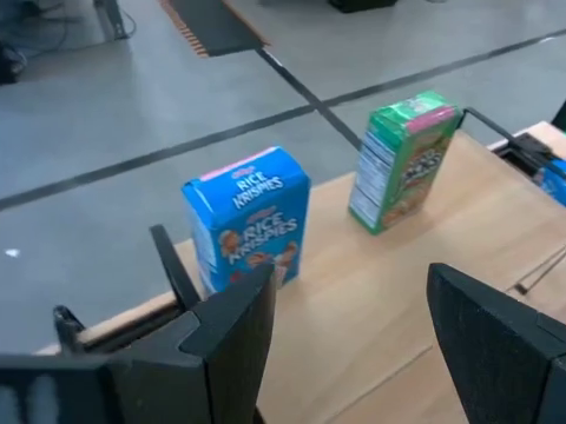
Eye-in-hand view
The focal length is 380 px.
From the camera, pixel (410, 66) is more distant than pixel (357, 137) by 0.57 metres.
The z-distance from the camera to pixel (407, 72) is 2.60 metres.
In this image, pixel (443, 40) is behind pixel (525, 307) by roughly 2.89 metres.
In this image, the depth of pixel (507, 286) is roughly 0.33 metres.
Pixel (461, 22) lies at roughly 3.20 metres from the camera.
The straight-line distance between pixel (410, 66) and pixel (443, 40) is 0.59 metres.
